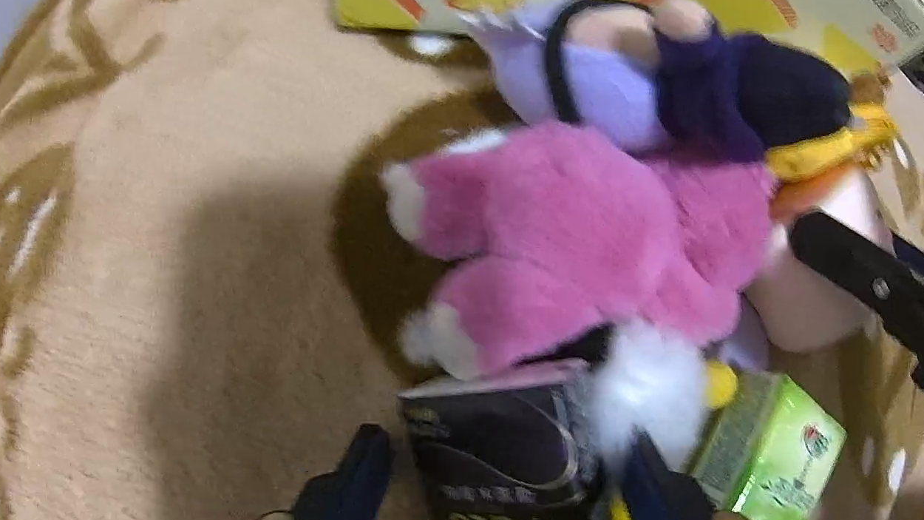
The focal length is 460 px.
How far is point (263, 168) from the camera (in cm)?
12.7
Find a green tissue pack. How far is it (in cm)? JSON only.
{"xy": [766, 458], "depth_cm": 12.0}
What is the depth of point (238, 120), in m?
0.127
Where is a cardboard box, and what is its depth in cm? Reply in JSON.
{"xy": [507, 465], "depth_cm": 9.9}
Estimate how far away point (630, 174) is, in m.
0.108
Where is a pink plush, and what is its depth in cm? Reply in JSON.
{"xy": [576, 234], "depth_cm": 10.5}
